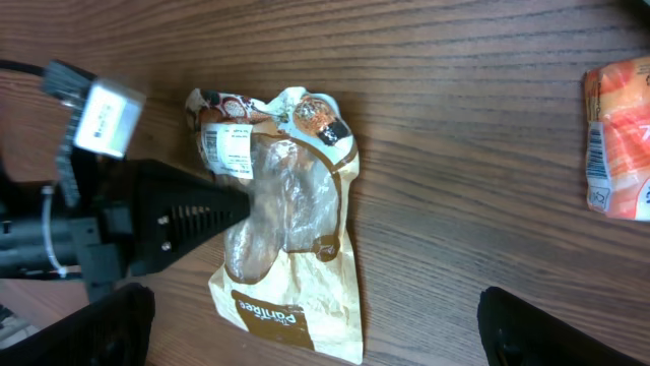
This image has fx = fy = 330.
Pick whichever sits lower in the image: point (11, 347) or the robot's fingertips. point (11, 347)
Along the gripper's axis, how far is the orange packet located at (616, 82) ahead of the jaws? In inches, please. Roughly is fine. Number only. 3
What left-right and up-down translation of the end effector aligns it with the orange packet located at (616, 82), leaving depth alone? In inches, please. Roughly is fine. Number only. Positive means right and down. +5, -2
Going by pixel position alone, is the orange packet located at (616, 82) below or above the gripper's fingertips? above
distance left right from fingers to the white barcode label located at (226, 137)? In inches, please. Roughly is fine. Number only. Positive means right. -3
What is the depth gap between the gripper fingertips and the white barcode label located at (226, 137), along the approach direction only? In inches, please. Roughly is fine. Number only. 6
